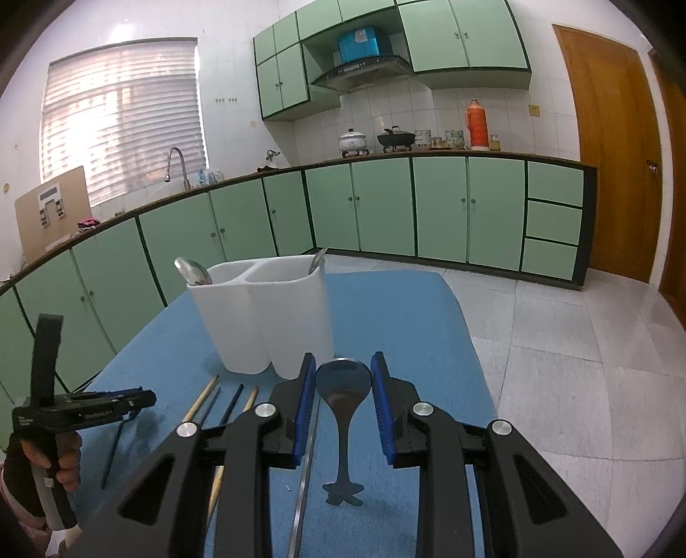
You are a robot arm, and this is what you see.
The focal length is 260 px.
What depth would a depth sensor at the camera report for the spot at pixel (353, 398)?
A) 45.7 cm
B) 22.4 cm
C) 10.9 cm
C) 10.9 cm
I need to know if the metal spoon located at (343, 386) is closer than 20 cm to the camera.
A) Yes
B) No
A) Yes
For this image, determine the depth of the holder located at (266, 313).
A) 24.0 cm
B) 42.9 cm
A) 24.0 cm
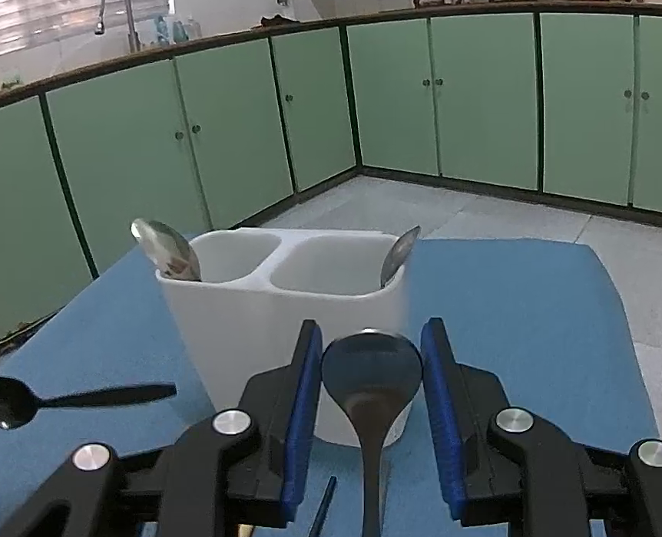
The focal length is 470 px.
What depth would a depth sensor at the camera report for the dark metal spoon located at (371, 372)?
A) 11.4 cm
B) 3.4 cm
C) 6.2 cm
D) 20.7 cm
A) 11.4 cm
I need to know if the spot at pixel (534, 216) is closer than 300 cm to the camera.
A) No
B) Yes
B) Yes
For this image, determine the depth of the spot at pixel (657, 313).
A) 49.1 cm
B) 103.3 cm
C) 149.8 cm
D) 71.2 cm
B) 103.3 cm
